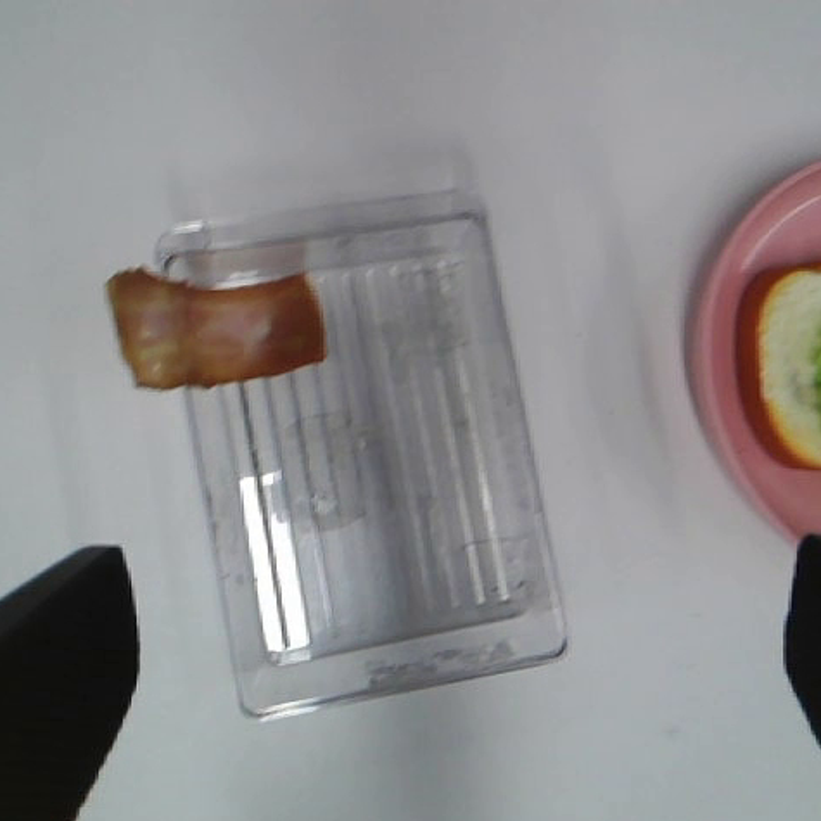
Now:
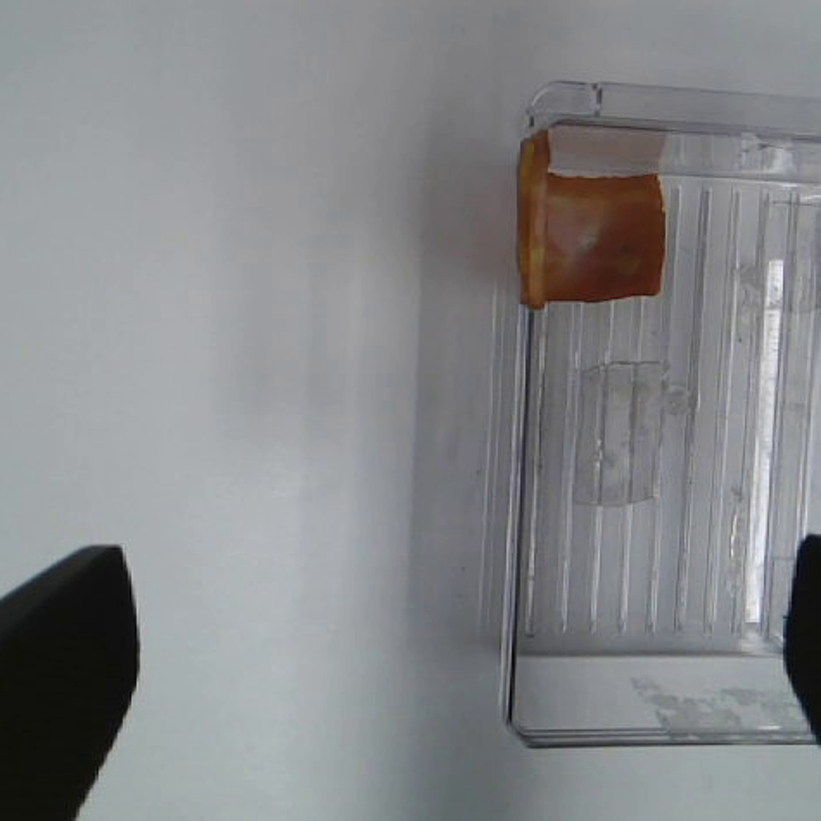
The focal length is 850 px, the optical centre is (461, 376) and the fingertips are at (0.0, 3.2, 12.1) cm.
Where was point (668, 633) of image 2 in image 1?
[397, 619]
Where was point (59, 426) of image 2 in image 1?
out of view
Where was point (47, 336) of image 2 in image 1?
out of view
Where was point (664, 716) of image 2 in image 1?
[376, 680]
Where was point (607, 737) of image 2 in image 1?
[326, 702]
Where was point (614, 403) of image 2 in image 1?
[314, 449]
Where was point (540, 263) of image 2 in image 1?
[158, 357]
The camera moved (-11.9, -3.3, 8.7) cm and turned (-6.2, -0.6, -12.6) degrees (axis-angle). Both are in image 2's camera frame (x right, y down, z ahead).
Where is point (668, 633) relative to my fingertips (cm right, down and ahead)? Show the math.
Match in image 1: (397, 619)
Lens distortion: small
With the camera's turn undone = (397, 619) rotated by (6.2, 0.6, 12.6) degrees = (367, 504)
Shift in x = 367 - 668 = -301 px
Pixels from centre = 367 - 461 = -94 px
Depth = (focal length × move right - pixels from centre × move ahead) / shift = (850 × (-11.9) - (-94) × 8.7) / (-301) = (-10115 - (-817.8)) / (-301) = -9297.2 / (-301) = 30.9 cm
Right of the camera ≈ 7.4 cm
Down from the camera ≈ 9.2 cm
Offset = (right, down, depth) - fingertips = (7.4, 9.2, 30.9) - (0.0, 3.2, 12.1) = (7.4, 6.0, 18.8) cm
Between the fingers? no
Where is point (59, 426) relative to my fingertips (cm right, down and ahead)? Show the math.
Match in image 1: out of view, so can't triangulate
Estimated depth ≈ 28.1 cm
Right of the camera ≈ -13.1 cm
Down from the camera ≈ 1.6 cm
Offset = (right, down, depth) - fingertips = (-13.1, 1.6, 28.1) - (0.0, 3.2, 12.1) = (-13.1, -1.6, 16.0) cm
Between the fingers? no
